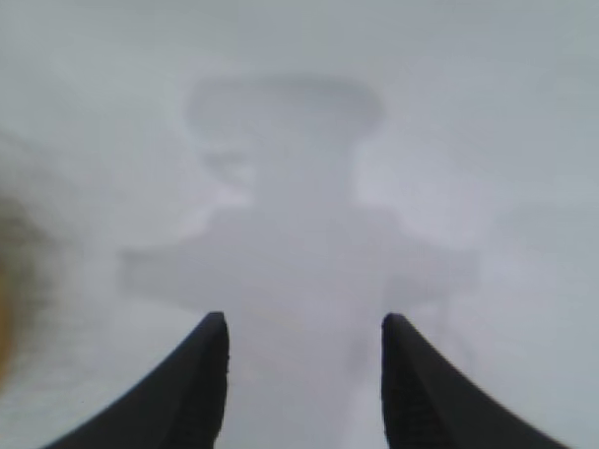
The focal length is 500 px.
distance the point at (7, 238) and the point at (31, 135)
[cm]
About 4.9 cm

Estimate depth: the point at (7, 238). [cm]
About 23.9 cm

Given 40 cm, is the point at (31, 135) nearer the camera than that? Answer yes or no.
Yes

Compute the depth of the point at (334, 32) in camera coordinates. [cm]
About 24.2 cm

